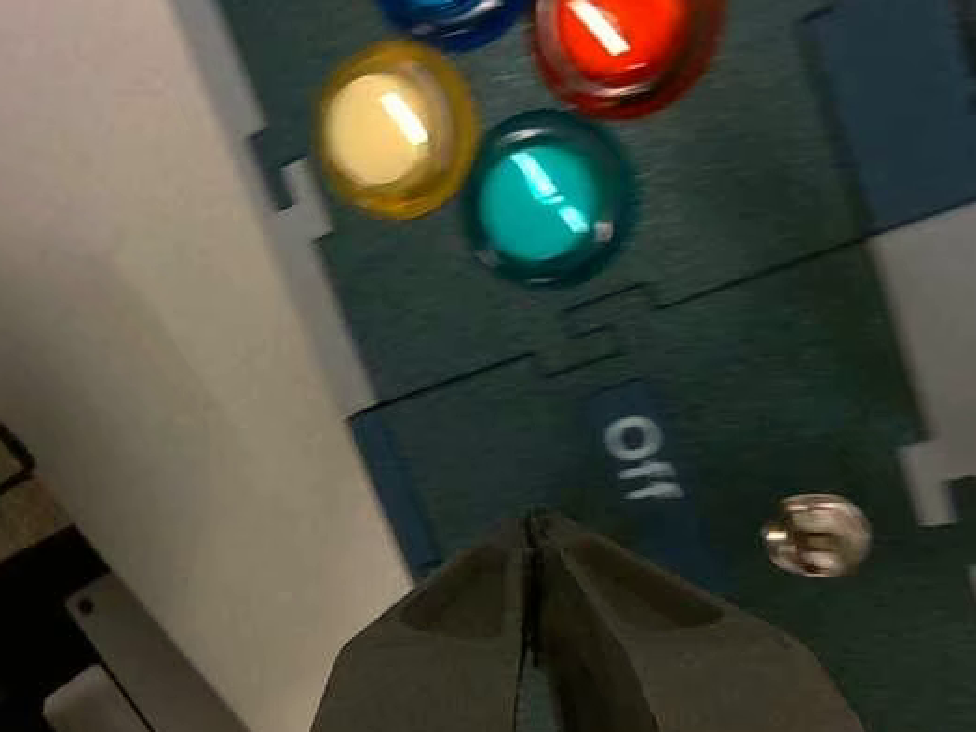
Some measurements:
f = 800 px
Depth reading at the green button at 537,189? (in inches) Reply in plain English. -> In camera coordinates, the green button at 537,189 has a depth of 6 inches.
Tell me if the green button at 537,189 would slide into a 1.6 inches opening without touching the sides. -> Yes
